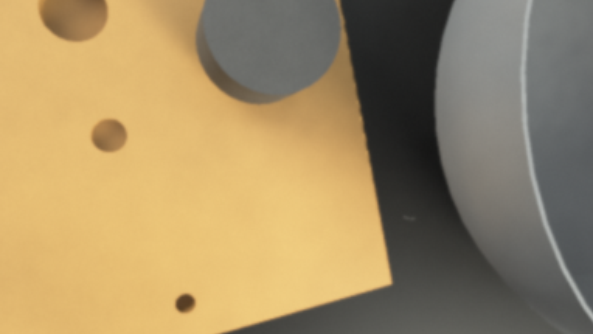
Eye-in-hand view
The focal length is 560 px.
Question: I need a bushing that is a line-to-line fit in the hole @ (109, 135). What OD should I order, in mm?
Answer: 11

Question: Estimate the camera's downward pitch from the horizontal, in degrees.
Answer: 76

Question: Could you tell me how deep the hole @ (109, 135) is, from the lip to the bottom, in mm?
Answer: 4

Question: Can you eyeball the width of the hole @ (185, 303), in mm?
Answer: 7

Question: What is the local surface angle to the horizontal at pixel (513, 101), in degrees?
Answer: 90

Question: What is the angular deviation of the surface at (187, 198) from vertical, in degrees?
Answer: 90

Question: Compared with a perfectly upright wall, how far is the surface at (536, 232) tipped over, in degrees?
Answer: 0

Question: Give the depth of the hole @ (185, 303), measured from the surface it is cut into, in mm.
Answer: 6

